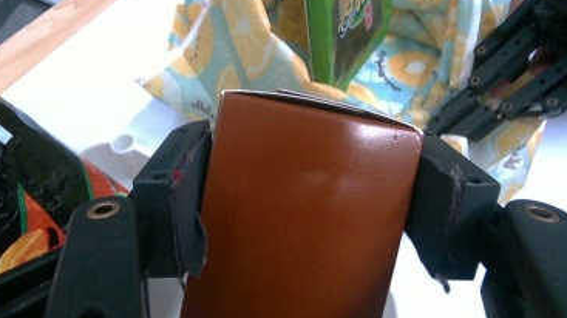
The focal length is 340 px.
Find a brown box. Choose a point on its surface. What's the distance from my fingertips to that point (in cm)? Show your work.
Where the fingertips would meet: pixel (298, 144), depth: about 11.2 cm
Brown box: pixel (315, 161), depth: about 8.2 cm
Forward = object depth - fingertip depth = 8.2 - 11.2 = -3.0 cm
Right of the fingertips: about 0.2 cm
Down from the fingertips: about 0.4 cm
Total distance = sqrt(forward^2 + right^2 + down^2) = sqrt((-3.0)^2 + 0.2^2 + 0.4^2) = 3.0 cm
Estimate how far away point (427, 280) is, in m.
0.202
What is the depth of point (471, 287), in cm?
19.9
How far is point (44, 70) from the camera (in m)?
0.305
